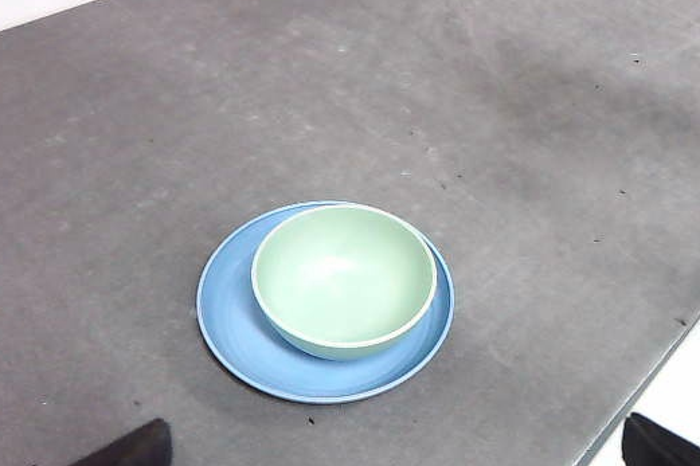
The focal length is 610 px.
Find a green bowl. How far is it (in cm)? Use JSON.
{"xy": [343, 273], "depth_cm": 51.8}
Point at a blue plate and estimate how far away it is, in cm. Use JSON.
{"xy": [242, 339], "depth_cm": 47.0}
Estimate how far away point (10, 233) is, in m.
0.531
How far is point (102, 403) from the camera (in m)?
0.437
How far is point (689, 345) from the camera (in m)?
0.504
